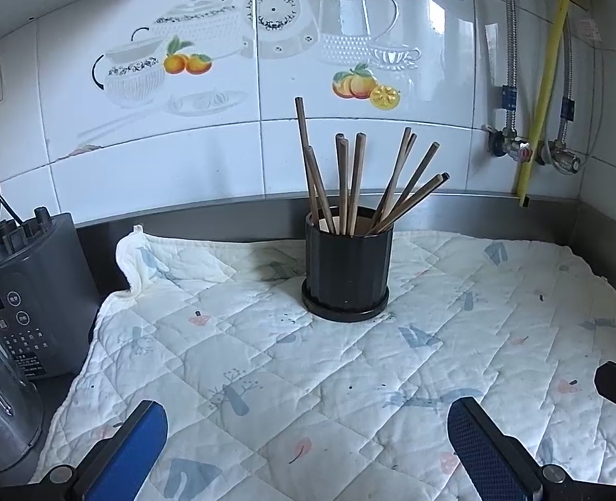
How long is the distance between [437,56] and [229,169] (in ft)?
1.167

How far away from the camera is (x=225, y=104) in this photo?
1.393 feet

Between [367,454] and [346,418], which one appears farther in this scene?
[346,418]

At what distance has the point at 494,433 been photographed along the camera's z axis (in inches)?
2.94

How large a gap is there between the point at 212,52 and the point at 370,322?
40.9cm

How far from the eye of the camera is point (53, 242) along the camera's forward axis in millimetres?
306

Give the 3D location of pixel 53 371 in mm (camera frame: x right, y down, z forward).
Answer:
(-301, 129, 298)

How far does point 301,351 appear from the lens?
1.158ft

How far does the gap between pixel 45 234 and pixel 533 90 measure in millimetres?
761

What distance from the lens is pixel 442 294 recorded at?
0.445 m

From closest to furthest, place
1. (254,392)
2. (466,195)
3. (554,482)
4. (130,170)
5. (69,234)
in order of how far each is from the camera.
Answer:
1. (554,482)
2. (254,392)
3. (69,234)
4. (130,170)
5. (466,195)

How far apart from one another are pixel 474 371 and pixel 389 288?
17.9cm

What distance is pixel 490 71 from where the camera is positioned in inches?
17.49

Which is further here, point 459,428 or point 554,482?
point 459,428

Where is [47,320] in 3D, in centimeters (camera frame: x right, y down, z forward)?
(-28.2, 6.3, 28.3)

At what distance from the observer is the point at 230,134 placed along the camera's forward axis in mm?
444

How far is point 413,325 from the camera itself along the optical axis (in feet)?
1.274
